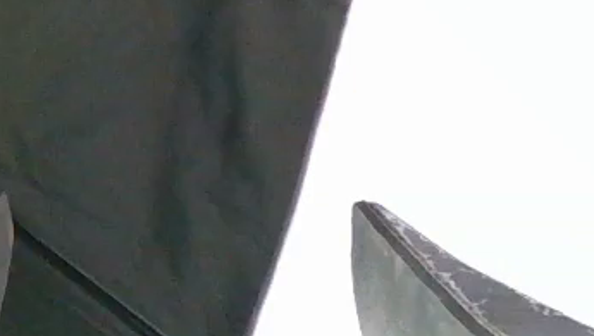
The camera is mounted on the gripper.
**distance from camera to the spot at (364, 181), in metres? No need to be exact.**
Its depth is about 0.59 metres.

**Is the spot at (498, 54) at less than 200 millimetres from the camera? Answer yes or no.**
no

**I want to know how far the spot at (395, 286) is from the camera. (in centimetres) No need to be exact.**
It's 12 centimetres away.

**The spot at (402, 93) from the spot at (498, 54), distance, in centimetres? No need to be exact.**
Approximately 8 centimetres.

